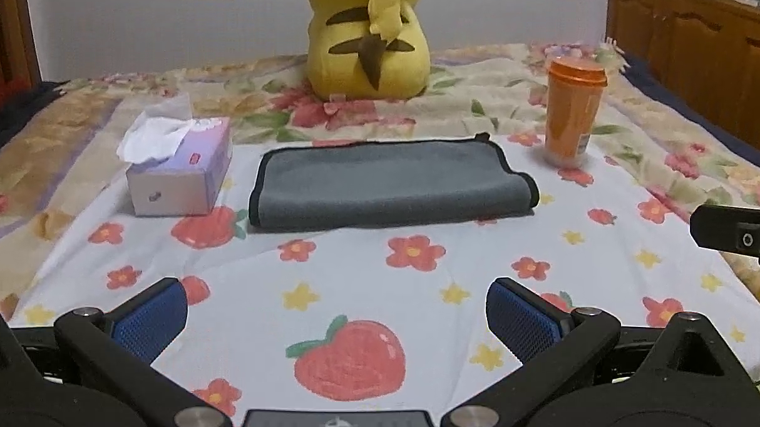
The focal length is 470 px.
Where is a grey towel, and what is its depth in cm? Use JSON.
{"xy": [417, 180], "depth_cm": 51.2}
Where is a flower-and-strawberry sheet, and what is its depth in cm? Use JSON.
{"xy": [340, 319], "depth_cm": 34.6}
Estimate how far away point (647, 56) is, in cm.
156.4
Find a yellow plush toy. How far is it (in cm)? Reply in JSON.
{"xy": [368, 47], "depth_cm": 77.7}
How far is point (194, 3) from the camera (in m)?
1.69
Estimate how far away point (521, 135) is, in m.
0.66
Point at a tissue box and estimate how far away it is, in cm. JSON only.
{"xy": [184, 183], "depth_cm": 46.5}
